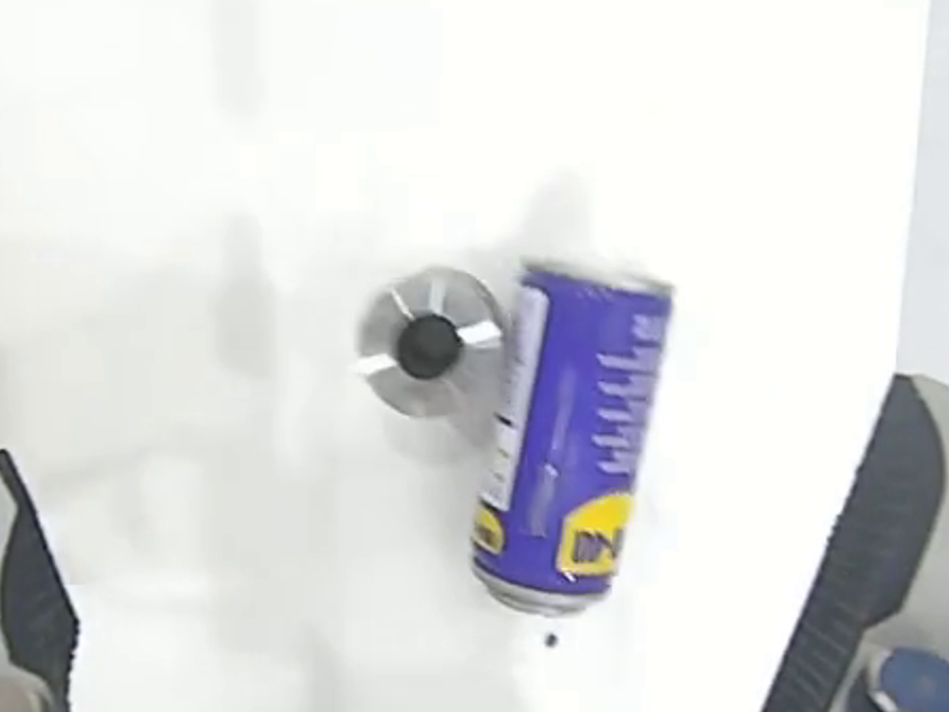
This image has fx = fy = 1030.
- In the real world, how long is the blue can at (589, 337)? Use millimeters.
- 96mm
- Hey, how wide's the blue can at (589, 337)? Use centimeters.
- 4.1cm
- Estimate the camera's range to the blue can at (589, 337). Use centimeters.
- 27.5cm
